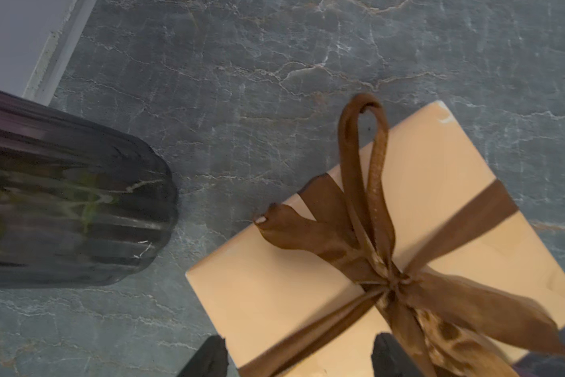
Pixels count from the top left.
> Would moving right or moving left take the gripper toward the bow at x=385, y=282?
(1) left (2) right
2
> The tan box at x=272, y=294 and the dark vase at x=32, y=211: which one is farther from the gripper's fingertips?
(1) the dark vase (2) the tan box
1
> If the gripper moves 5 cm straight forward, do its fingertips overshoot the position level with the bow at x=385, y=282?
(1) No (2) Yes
2
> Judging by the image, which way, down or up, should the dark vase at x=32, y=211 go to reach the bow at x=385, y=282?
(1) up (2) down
2
